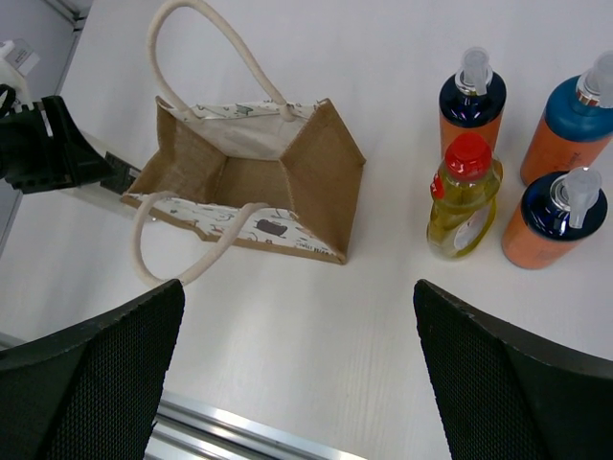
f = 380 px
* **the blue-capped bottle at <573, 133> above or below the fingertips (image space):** above
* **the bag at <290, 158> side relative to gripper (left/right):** left
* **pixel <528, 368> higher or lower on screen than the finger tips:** lower
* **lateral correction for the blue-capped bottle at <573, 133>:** right
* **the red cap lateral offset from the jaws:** right 4.3 in
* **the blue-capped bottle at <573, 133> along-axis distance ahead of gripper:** 6.5 in
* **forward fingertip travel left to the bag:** 7.9 in
